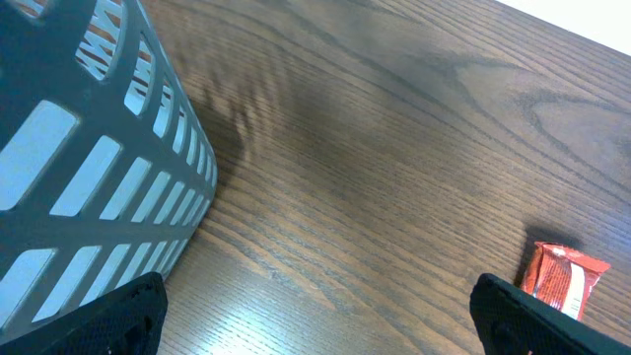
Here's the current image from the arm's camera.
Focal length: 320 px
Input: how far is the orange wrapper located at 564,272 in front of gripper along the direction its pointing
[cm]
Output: 11.7
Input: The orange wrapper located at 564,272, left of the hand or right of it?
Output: right
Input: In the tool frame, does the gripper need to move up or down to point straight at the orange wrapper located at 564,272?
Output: down
